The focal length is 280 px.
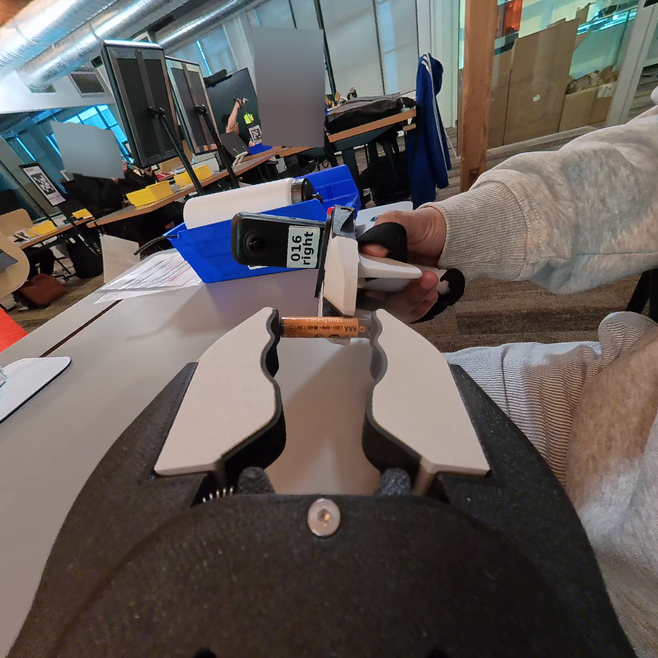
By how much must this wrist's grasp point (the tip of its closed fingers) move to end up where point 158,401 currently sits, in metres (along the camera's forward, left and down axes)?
(-0.066, 0.047, 0.030)

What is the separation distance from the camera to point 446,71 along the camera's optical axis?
4.857 metres

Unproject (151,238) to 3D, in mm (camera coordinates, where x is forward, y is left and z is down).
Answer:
(2411, 1546, -795)

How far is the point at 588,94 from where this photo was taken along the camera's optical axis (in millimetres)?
2951

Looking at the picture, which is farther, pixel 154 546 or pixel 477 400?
pixel 477 400

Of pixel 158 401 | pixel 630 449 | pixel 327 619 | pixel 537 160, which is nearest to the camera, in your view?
pixel 327 619

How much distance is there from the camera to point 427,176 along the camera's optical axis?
70.00 inches

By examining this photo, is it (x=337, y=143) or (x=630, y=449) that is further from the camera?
(x=337, y=143)

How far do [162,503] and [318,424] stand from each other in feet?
0.557

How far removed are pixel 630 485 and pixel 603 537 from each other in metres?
0.042

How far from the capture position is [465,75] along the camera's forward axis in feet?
6.656

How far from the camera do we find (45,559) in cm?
19.3

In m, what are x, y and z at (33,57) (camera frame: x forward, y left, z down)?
(4.397, 4.714, -4.326)

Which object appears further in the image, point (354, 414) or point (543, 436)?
point (543, 436)

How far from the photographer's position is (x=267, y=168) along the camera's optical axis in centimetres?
392.6

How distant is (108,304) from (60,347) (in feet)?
0.450

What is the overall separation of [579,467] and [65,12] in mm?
6740

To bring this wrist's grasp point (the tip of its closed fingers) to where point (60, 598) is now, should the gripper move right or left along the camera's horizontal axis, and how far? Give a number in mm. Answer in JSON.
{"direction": "left", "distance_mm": 41}

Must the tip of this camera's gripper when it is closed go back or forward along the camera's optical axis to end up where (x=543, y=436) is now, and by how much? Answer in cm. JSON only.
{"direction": "forward", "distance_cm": 9.4}

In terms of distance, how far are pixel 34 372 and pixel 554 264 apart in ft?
2.189

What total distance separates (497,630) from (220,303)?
0.452m

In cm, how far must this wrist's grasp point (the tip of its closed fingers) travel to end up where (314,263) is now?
14.0

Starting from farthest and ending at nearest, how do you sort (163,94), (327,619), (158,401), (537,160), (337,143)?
(337,143)
(163,94)
(537,160)
(158,401)
(327,619)

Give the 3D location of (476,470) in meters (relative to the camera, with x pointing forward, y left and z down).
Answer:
(0.061, -0.033, 0.031)

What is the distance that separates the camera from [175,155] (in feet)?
3.632

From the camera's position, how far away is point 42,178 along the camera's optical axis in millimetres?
2280

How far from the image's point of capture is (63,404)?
1.100 ft
